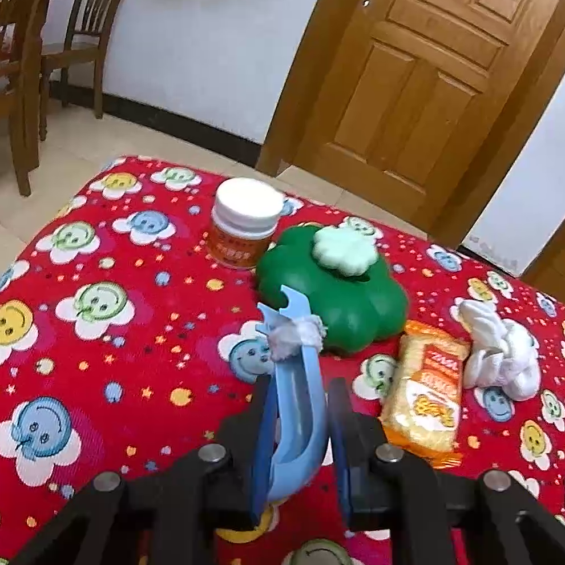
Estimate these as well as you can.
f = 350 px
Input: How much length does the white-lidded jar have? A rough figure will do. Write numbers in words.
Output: two inches
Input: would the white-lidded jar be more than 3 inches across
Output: no
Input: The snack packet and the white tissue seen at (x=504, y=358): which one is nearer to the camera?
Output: the snack packet
